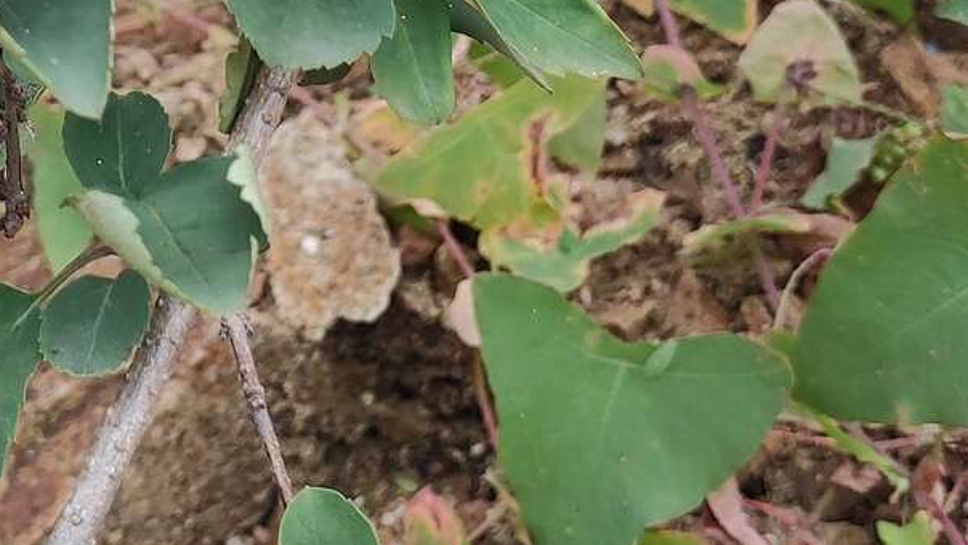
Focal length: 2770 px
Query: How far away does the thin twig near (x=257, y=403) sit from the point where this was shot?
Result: Roughly 0.383 metres.
